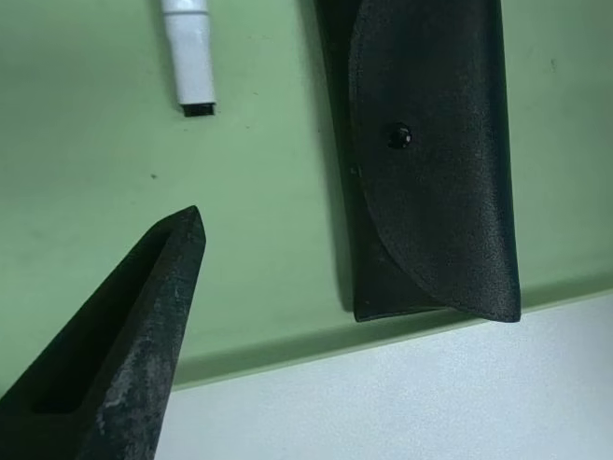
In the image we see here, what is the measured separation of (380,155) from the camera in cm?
23.2

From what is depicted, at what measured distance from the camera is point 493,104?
0.753 ft

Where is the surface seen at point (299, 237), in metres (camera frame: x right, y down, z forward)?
(-0.002, 0.003, 0.263)

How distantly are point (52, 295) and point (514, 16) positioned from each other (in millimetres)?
228

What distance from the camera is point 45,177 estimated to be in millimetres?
239

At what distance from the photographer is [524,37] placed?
266 millimetres

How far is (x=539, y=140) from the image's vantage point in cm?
27.7

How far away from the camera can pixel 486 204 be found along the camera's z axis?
0.776 feet

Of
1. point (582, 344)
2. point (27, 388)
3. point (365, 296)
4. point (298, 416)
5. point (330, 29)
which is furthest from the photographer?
point (582, 344)

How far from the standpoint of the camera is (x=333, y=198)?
0.263 meters

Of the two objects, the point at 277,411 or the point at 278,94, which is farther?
the point at 277,411

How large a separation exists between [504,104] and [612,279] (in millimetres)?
131

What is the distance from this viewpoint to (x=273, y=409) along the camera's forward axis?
0.913 ft

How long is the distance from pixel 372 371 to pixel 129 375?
0.212 metres

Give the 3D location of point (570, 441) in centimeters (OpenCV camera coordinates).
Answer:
(14.8, 11.9, 31.8)

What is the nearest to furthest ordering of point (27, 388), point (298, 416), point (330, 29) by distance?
point (27, 388) < point (330, 29) < point (298, 416)

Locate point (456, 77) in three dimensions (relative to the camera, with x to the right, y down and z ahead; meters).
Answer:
(0.058, -0.058, 0.225)

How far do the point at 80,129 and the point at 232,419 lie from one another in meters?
0.139

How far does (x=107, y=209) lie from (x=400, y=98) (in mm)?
122

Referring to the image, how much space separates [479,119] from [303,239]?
89mm

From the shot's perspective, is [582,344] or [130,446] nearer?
[130,446]

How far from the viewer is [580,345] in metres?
0.307

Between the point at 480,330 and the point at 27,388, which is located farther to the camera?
the point at 480,330
